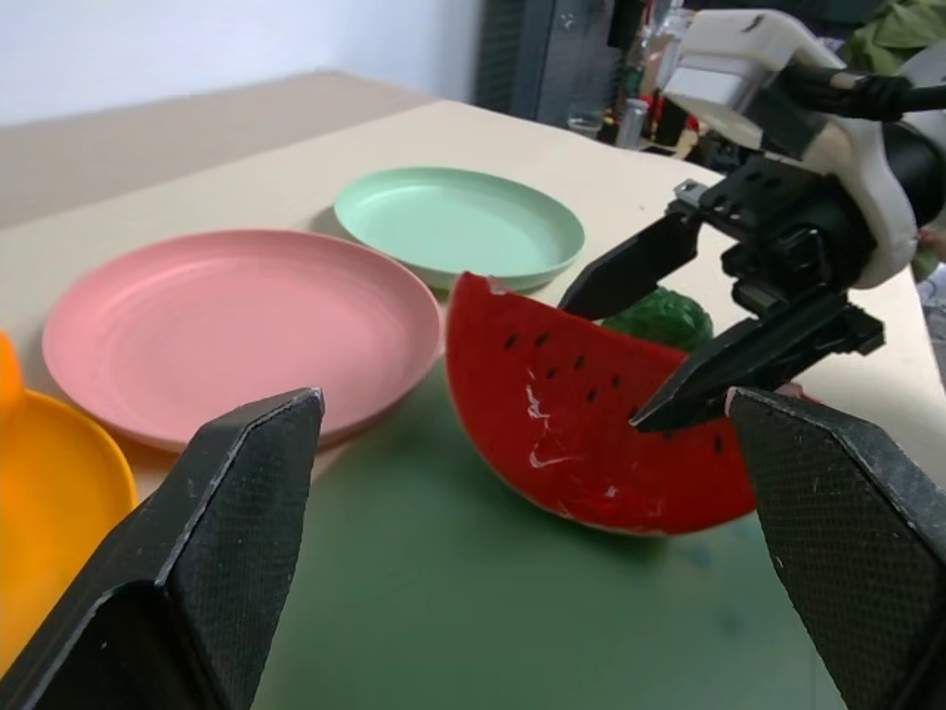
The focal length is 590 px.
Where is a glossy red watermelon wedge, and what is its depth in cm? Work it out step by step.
Location: (591, 431)
Opposite edges: (561, 514), (626, 337)
Apparent span = sqrt((626 - 561)^2 + (514 - 337)^2) = 189 px
Real span: about 7.6 cm
Depth = focal length * real span / apparent span = 590 * 7.6 / 189 = 23.7 cm
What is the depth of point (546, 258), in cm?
45.4
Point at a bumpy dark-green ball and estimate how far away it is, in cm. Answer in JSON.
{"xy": [661, 318], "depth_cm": 30.1}
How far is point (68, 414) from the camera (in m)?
0.239
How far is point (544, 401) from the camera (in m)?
0.238
